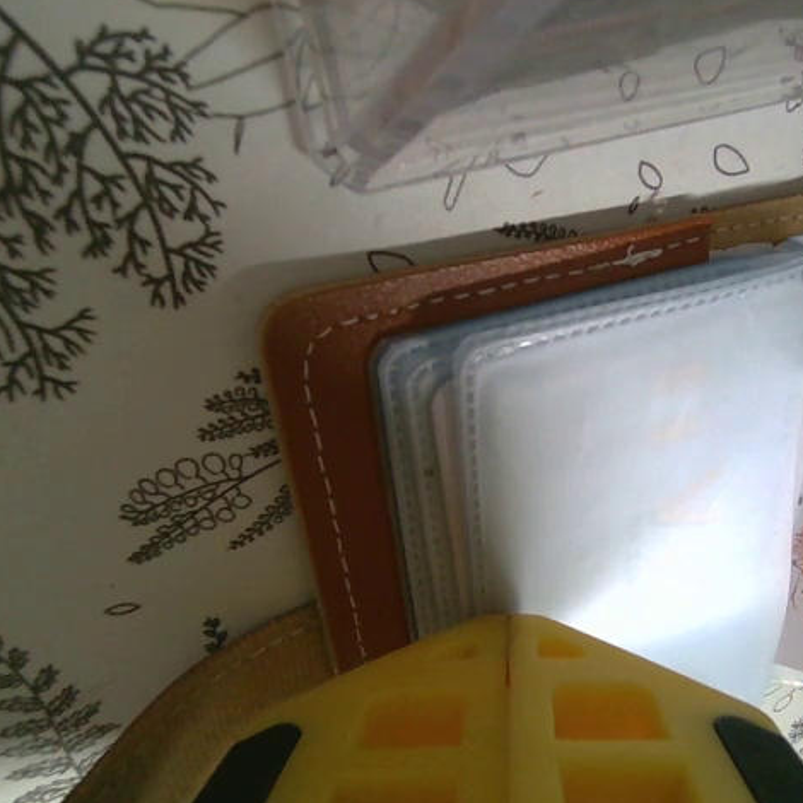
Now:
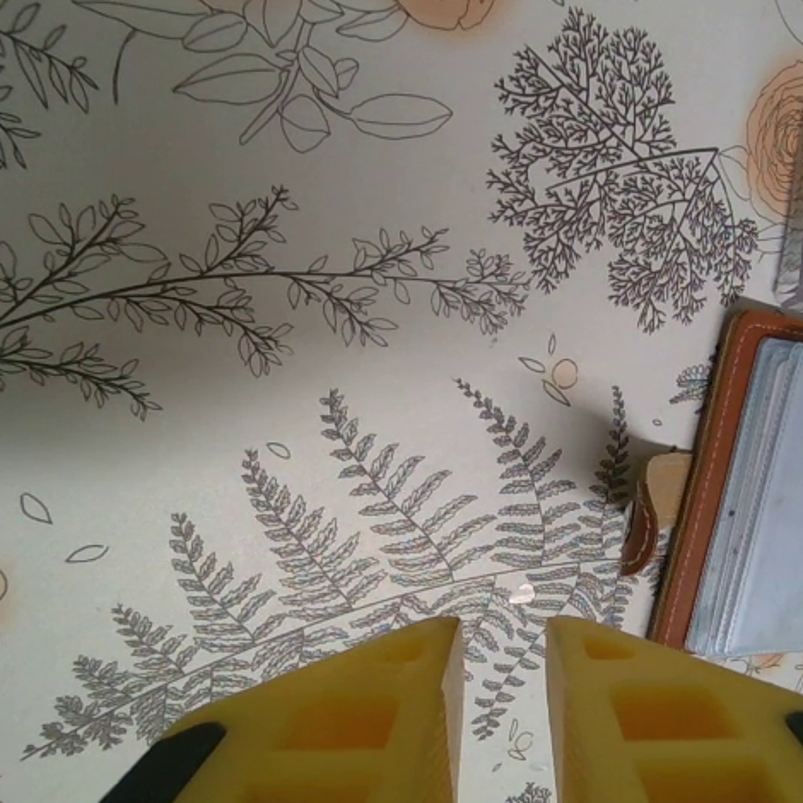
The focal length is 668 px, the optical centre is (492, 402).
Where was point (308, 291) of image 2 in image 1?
out of view
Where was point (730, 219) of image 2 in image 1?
[24, 53]
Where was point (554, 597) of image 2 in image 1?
out of view
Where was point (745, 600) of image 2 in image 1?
hidden
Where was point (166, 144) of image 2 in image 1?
out of view
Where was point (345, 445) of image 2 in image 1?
out of view
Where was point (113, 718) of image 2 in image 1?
out of view
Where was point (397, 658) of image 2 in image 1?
on the gripper
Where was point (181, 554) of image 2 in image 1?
out of view
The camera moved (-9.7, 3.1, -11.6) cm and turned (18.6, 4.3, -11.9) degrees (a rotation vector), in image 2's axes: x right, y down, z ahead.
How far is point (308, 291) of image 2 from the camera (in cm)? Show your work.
In image 1: out of view, so can't triangulate
Depth by eye ≈ 12.9 cm
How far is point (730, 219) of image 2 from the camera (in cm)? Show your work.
In image 1: (24, 53)
Lens distortion: small
Corrected for the turn = (24, 53) rotated by (-18.6, -4.3, 11.9) degrees = (67, 202)
Shift in x = 67 - 730 = -663 px
Pixels from centre = 67 - 492 = -425 px
Depth = (focal length * move right - pixels from centre * move ahead) / shift = (668 * (-9.7) - (-425) * (-11.6)) / (-663) = (-6479.6 - 4930) / (-663) = -11409.6 / (-663) = 17.2 cm
